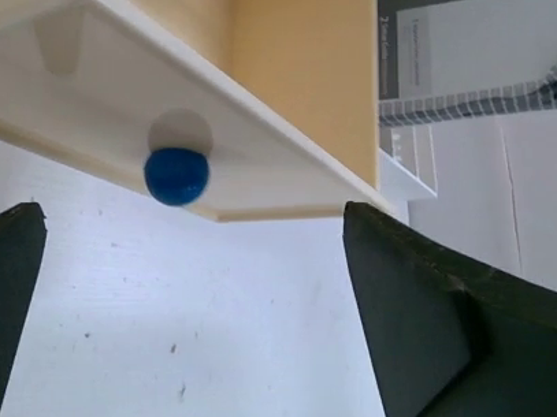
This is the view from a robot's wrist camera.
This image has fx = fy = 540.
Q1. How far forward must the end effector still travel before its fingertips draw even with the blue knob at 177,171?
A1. ~0.8 cm.

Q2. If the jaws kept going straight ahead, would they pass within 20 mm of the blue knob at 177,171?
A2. Yes.

